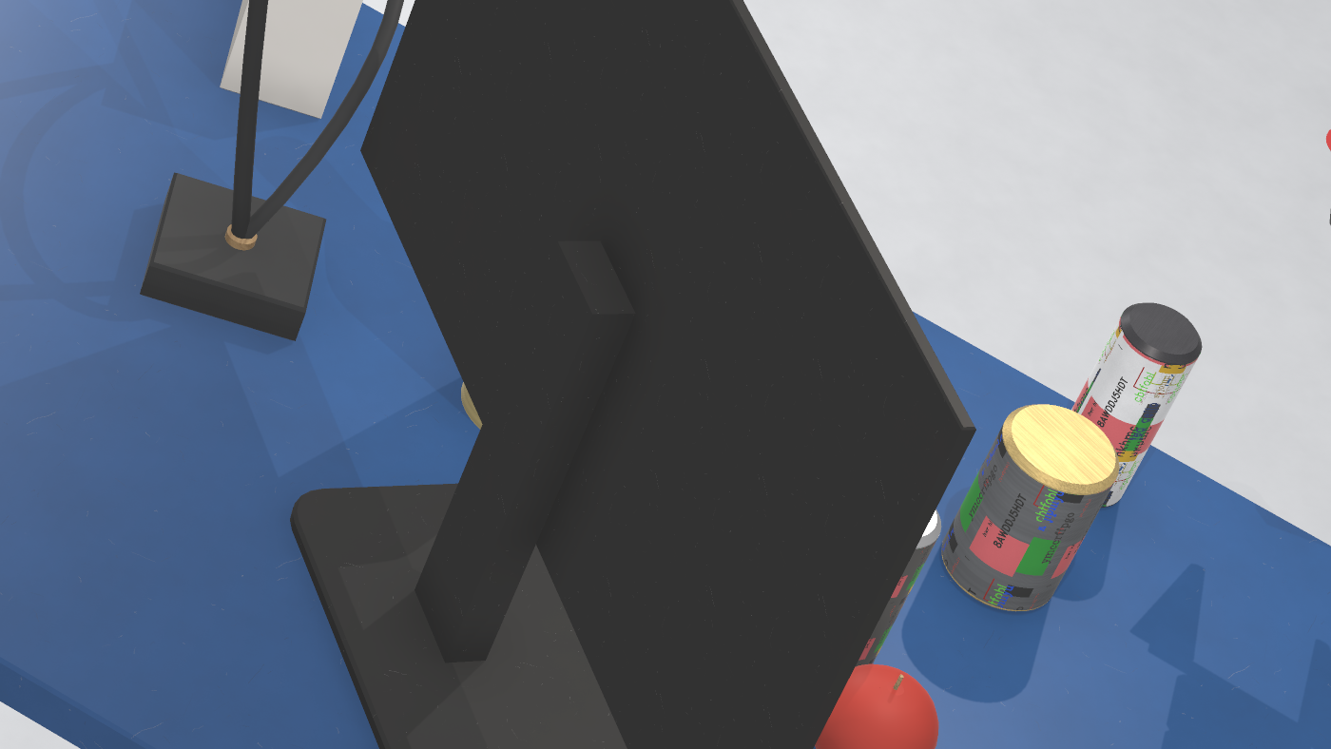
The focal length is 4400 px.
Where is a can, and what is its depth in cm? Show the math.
Position in the image: (1138, 382)
Opposite edges: (1086, 380), (1162, 421)
Apparent size = sqrt((1162 - 1086)^2 + (421 - 380)^2) = 86 px
True size ≈ 5.3 cm
Distance from the camera = focal length * true size / apparent size = 4400 * 5.3 / 86 = 271.2 cm
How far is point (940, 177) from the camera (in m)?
3.972
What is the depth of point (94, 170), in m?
2.667
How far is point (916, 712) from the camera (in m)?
2.459
